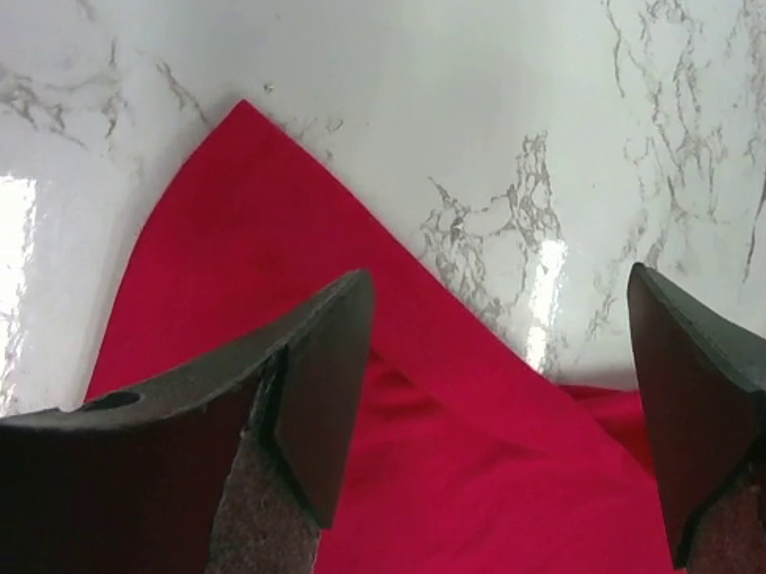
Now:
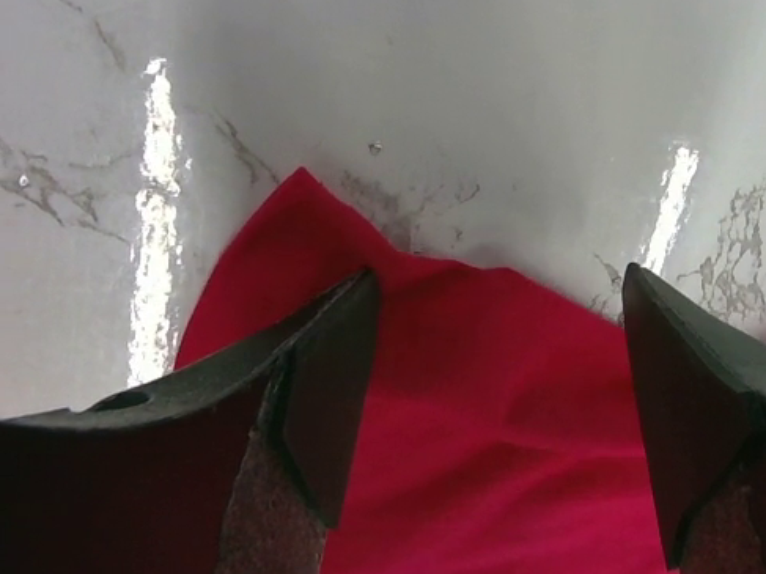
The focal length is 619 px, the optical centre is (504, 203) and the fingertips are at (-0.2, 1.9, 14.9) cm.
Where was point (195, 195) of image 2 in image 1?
[139, 114]
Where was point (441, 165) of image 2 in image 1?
[315, 103]
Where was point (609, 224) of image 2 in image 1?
[436, 153]
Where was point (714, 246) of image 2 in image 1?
[515, 176]
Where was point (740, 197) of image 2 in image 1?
[528, 141]
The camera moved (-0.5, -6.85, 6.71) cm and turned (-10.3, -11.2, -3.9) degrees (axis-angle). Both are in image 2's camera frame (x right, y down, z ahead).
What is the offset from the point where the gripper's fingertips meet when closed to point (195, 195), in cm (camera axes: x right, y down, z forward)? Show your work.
In image 1: (139, 114)
Lens distortion: small
With the camera's turn undone = (139, 114) rotated by (10.3, 11.2, 3.9) degrees = (285, -11)
Parallax in y = -11 − 195 = -206 px
Pixels from centre = -11 − 203 = -214 px
Depth = (focal length × move down − pixels from centre × move ahead) / parallax = (619 × (-6.85) − (-214) × 6.71) / (-206) = (-4240.15 − (-1435.94)) / (-206) = -2804.21 / (-206) = 13.6 cm
Right of the camera = (x − centre x) × depth / focal length = (195 − 504) × 13.6 / 619 = -6.8 cm
Down from the camera = (y − centre y) × depth / focal length = (195 − 203) × 13.6 / 619 = -0.2 cm
Offset = (right, down, depth) − fingertips = (-6.8, -0.2, 13.6) − (-0.2, 1.9, 14.9) = (-6.6, -2.1, -1.3) cm
If I closed now, would that point be between the fingertips? no
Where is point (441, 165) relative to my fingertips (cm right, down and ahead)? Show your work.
In image 1: (315, 103)
Lens distortion: small
With the camera's turn undone = (315, 103) rotated by (10.3, 11.2, 3.9) degrees = (447, -19)
Parallax in y = -19 − 165 = -184 px
Pixels from centre = -19 − 203 = -222 px
Depth = (focal length × move down − pixels from centre × move ahead) / parallax = (619 × (-6.85) − (-222) × 6.71) / (-184) = (-4240.15 − (-1489.62)) / (-184) = -2750.53 / (-184) = 14.9 cm
Right of the camera = (x − centre x) × depth / focal length = (441 − 504) × 14.9 / 619 = -1.5 cm
Down from the camera = (y − centre y) × depth / focal length = (165 − 203) × 14.9 / 619 = -0.9 cm
Offset = (right, down, depth) − fingertips = (-1.5, -0.9, 14.9) − (-0.2, 1.9, 14.9) = (-1.3, -2.8, 0.0) cm
If I closed now, would that point be between the fingertips? no
